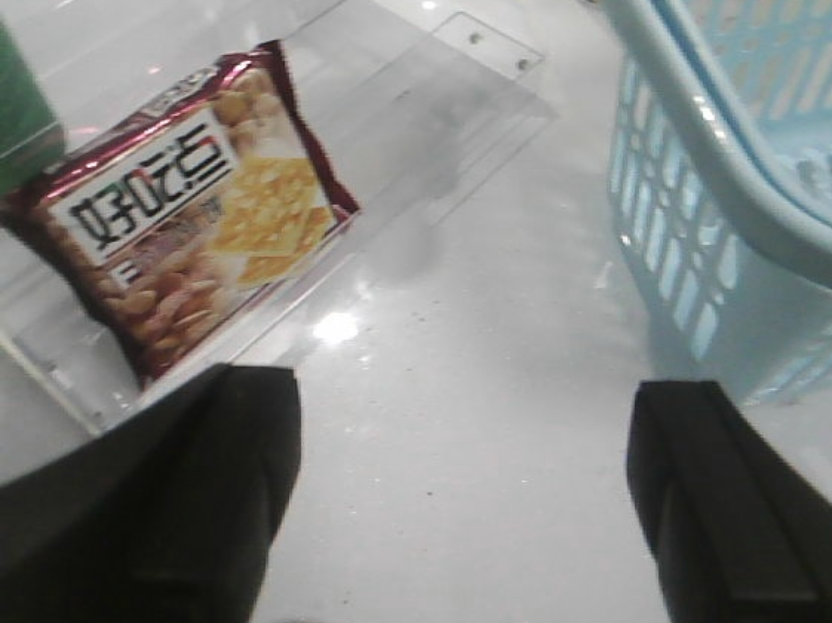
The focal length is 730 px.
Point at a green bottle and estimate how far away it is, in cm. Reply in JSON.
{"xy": [31, 132], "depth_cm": 32.6}
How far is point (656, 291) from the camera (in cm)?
39.8
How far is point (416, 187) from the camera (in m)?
0.472
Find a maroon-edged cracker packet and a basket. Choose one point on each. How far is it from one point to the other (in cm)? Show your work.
Maroon-edged cracker packet: pixel (209, 198), depth ≈ 35.3 cm
Basket: pixel (779, 172), depth ≈ 23.2 cm
Gap in the image plane ≈ 22.5 cm
Depth gap = 35.3 - 23.2 = 12.1 cm
Straight-line distance = √(gap in the image plane² + depth gap²) = √(22.5² + 12.1²) = 25.5 cm
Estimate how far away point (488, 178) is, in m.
0.477
